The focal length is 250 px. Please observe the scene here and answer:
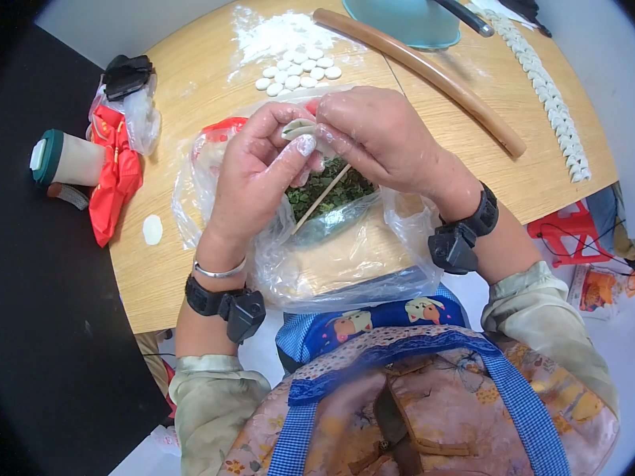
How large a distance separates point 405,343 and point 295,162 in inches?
7.71

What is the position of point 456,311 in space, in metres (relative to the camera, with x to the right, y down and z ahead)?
(0.254, 0.135, 0.382)

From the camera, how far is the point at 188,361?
24.9 centimetres

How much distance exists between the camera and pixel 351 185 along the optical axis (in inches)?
10.94

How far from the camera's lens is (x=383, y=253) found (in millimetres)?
283

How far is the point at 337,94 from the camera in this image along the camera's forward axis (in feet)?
0.484

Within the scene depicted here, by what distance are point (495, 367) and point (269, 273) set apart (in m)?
0.256

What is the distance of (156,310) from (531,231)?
60.53 inches

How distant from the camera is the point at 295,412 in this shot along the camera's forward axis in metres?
0.189

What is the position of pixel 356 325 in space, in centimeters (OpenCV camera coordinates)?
(6.0, 13.7, 36.3)

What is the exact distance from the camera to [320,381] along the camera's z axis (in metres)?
0.228

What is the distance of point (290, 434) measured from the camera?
0.164 meters

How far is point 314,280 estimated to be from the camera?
0.982 ft

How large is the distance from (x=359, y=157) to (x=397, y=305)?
28.4 centimetres

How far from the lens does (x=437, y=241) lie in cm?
21.0

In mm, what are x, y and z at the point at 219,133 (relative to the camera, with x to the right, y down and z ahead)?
(-105, -111, 230)

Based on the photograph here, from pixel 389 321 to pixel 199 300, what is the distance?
27.3cm
